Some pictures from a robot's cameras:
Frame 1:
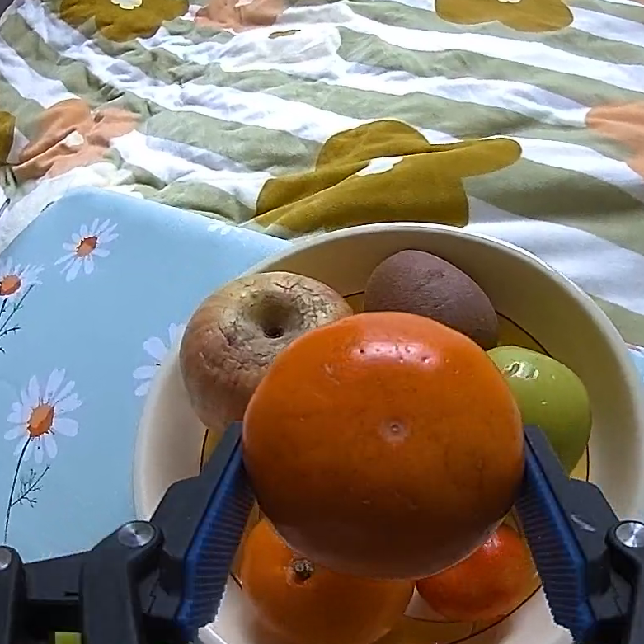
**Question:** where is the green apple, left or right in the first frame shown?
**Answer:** right

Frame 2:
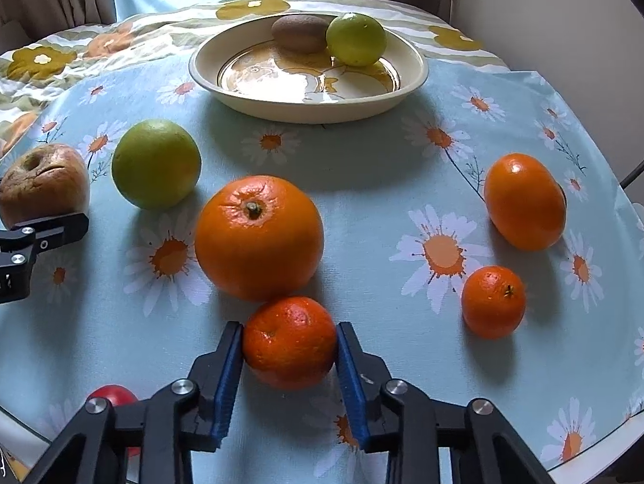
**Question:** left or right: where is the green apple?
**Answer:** left

